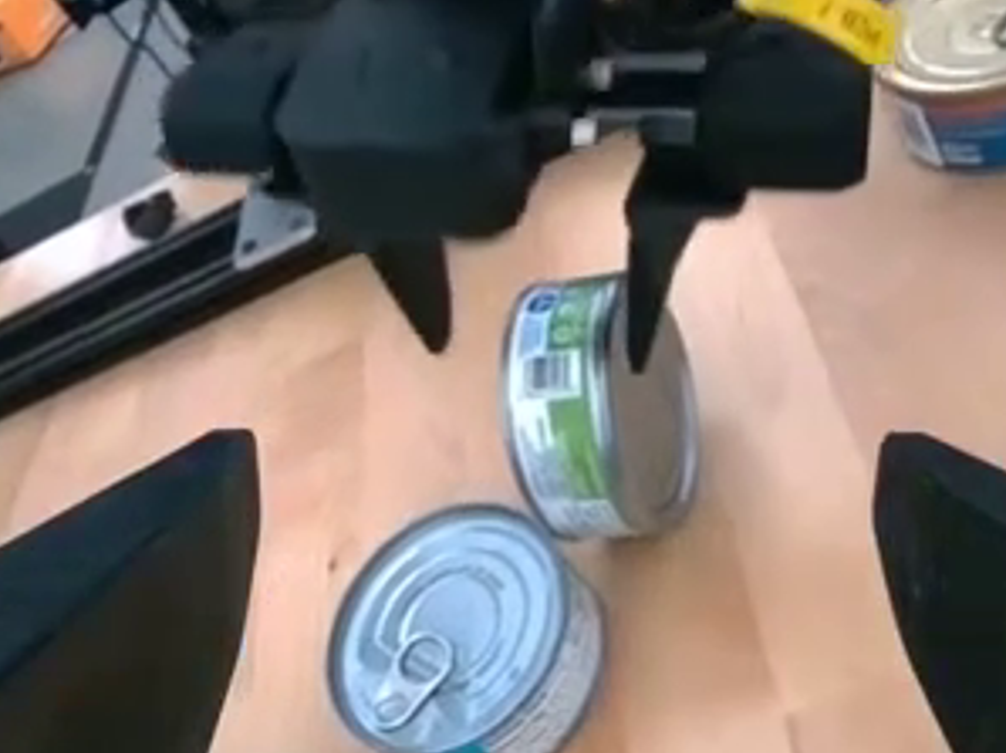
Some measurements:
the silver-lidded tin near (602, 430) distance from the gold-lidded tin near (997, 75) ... 19.6 cm
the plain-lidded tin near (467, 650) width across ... 9.0 cm
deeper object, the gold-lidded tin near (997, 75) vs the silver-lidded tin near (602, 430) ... the gold-lidded tin
